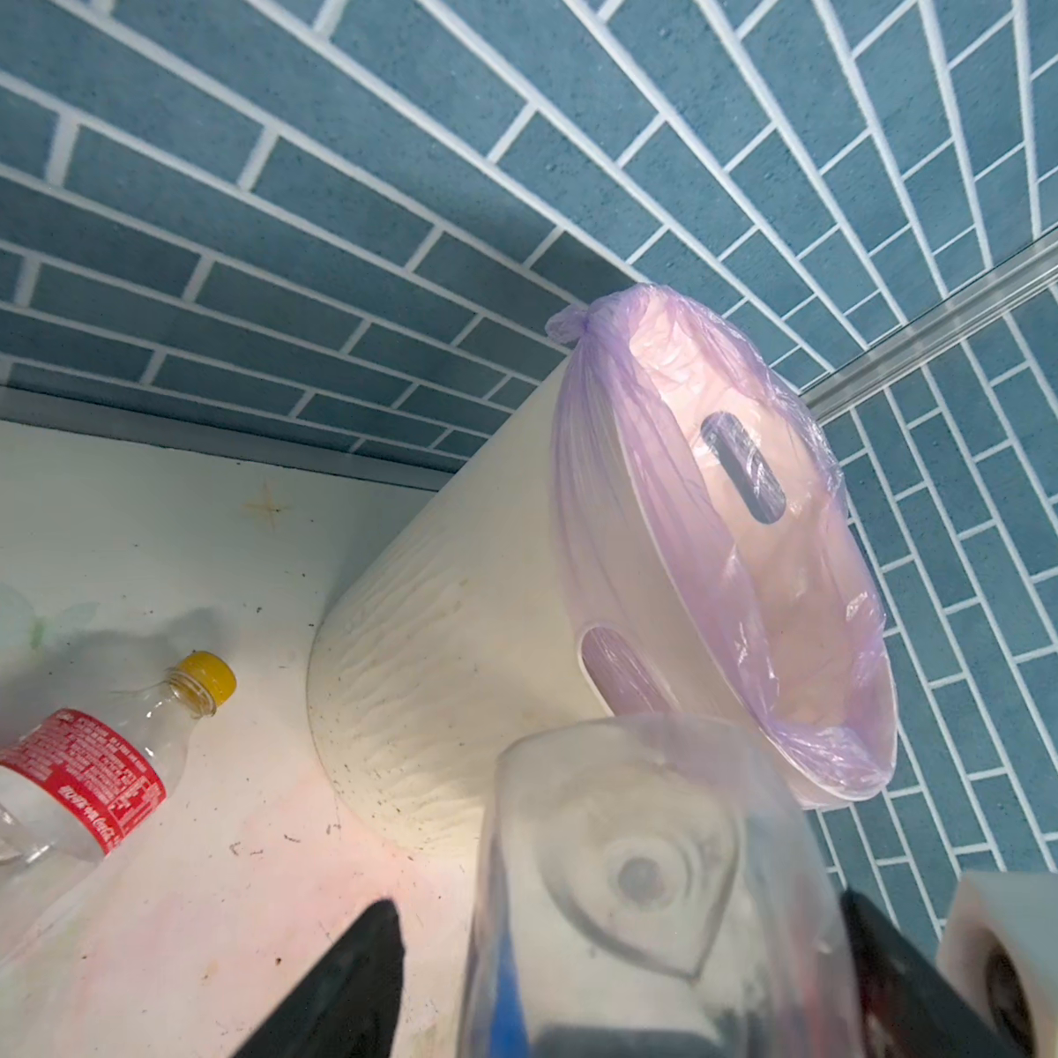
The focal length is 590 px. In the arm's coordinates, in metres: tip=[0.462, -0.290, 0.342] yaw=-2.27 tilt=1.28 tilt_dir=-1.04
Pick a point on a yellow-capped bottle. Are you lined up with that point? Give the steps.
Yellow-capped bottle: at (71, 786)
Where the gripper would land if it went straight down: (81, 1005)
Offset right in the image ≈ -0.047 m
Offset up in the image ≈ 0.069 m
Image right, in the arm's axes = (cos(yaw), sin(yaw)) = (cos(-2.27), sin(-2.27)) = (-0.644, -0.765)
Image up, in the arm's axes = (-sin(yaw), cos(yaw)) = (0.765, -0.644)
Move = offset right × image right + offset up × image up = -0.047 × (-0.644, -0.765) + 0.069 × (0.765, -0.644) = (0.083, -0.008) m
Target = tip + move = (0.462, -0.290) + (0.083, -0.008) = (0.545, -0.298) m
Distance to move = √(0.083² + (-0.008)²) = 0.083 m
Lined up (within 0.02 m)? 0.083 ≥ 0.02, so no
